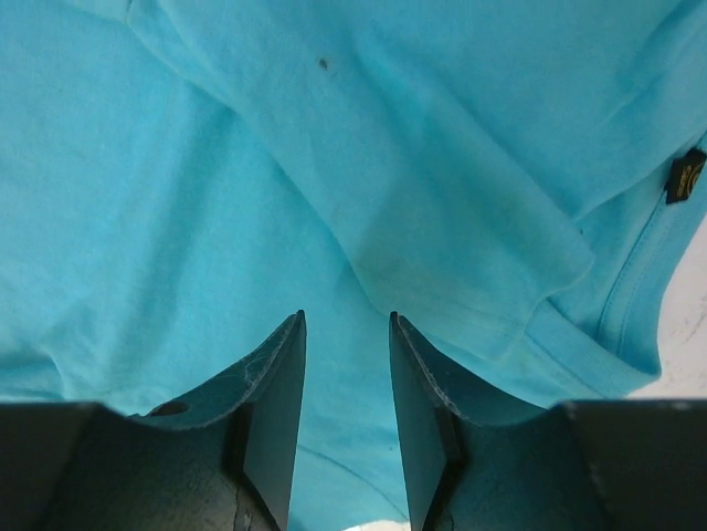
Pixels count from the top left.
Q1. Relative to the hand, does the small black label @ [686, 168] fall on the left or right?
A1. For the small black label @ [686, 168], it's right.

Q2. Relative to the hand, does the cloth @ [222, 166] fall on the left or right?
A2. For the cloth @ [222, 166], it's left.

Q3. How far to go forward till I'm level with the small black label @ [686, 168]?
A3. Close to 4.0 cm.

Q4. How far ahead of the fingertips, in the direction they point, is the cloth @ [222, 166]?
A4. Estimated 5.2 cm.

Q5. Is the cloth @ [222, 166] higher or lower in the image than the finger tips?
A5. The cloth @ [222, 166] is higher in the image.

